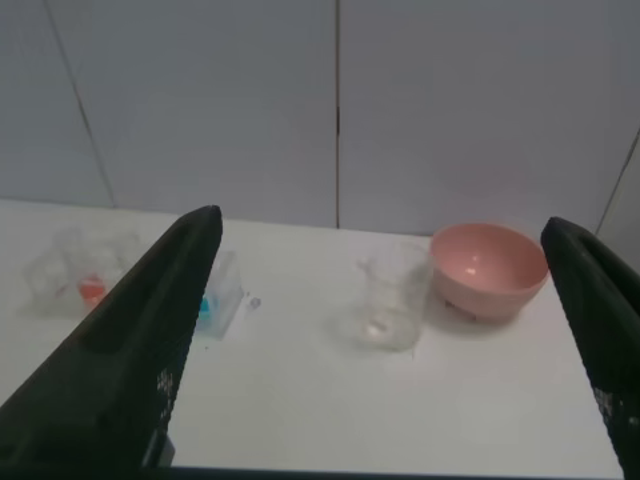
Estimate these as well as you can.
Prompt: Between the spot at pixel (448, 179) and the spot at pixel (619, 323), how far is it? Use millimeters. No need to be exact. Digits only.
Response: 570

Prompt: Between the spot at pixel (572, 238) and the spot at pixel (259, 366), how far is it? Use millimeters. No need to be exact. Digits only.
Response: 434

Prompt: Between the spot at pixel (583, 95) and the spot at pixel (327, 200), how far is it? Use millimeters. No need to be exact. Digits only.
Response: 377

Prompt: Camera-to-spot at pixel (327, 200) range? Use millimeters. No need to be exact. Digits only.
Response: 686

